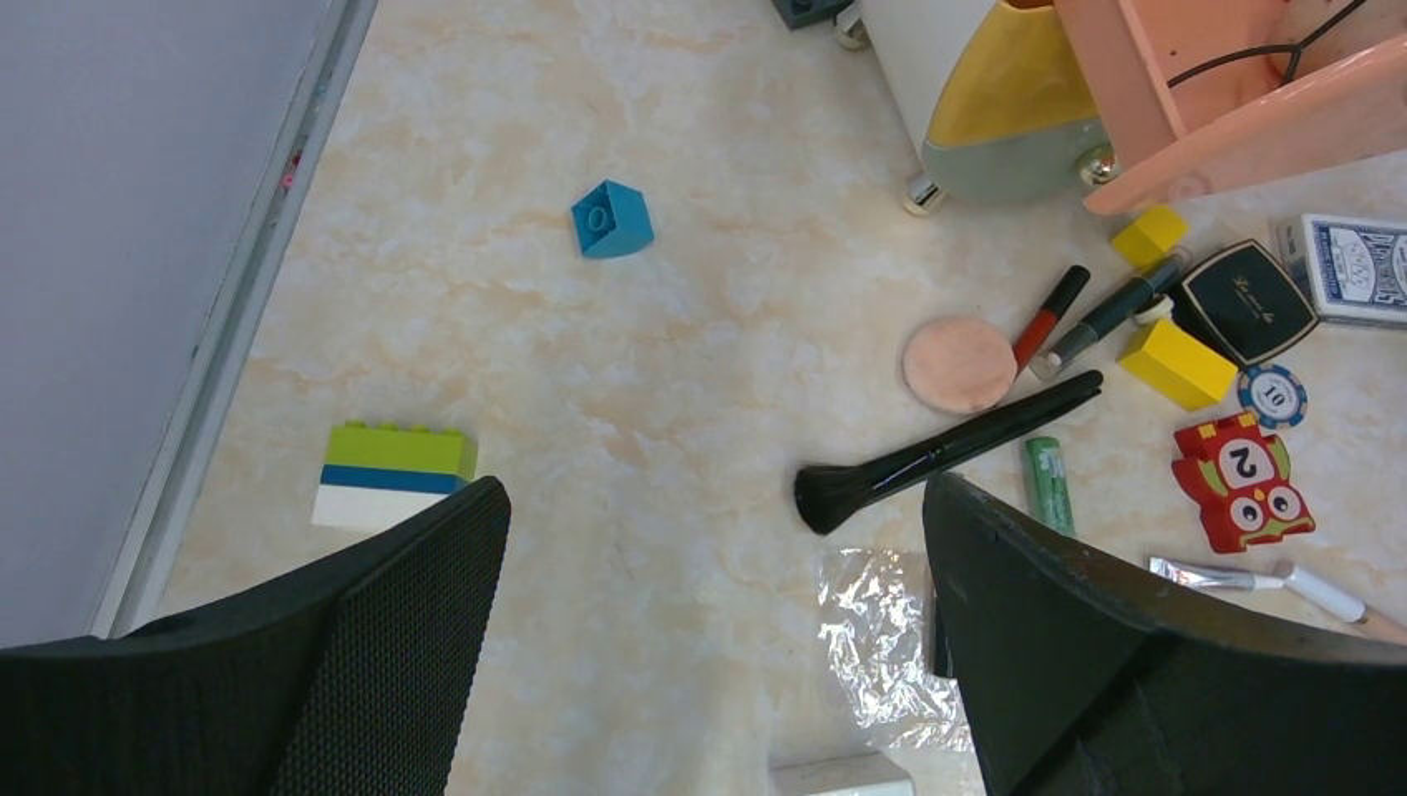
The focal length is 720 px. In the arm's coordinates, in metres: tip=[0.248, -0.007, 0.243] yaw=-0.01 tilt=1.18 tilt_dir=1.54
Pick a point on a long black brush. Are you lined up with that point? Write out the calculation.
Long black brush: pixel (833, 490)
Where the gripper would land if lowered straight down: (687, 574)
Error right in the image ≈ 0.074 m
Error up in the image ≈ 0.042 m
Image right, in the arm's axes = (cos(yaw), sin(yaw)) = (cos(-0.01), sin(-0.01)) = (1.000, -0.010)
Image up, in the arm's axes = (-sin(yaw), cos(yaw)) = (0.010, 1.000)
Move = error right · image right + error up · image up = 0.074 · (1.000, -0.010) + 0.042 · (0.010, 1.000) = (0.074, 0.041) m
Goal = tip + move = (0.248, -0.007) + (0.074, 0.041) = (0.322, 0.034) m
Distance to move = √(0.074² + 0.041²) = 0.085 m
Lined up (within 0.02 m)? 0.085 ≥ 0.02, so no
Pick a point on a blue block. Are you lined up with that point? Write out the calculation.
Blue block: pixel (613, 228)
Where the gripper would land if lowered straight down: (687, 574)
Error right in the image ≈ -0.045 m
Error up in the image ≈ 0.183 m
Image right, in the arm's axes = (cos(yaw), sin(yaw)) = (cos(-0.01), sin(-0.01)) = (1.000, -0.010)
Image up, in the arm's axes = (-sin(yaw), cos(yaw)) = (0.010, 1.000)
Move = error right · image right + error up · image up = -0.045 · (1.000, -0.010) + 0.183 · (0.010, 1.000) = (-0.043, 0.183) m
Goal = tip + move = (0.248, -0.007) + (-0.043, 0.183) = (0.205, 0.176) m
Distance to move = √((-0.043)² + 0.183²) = 0.188 m
Lined up (within 0.02 m)? 0.188 ≥ 0.02, so no
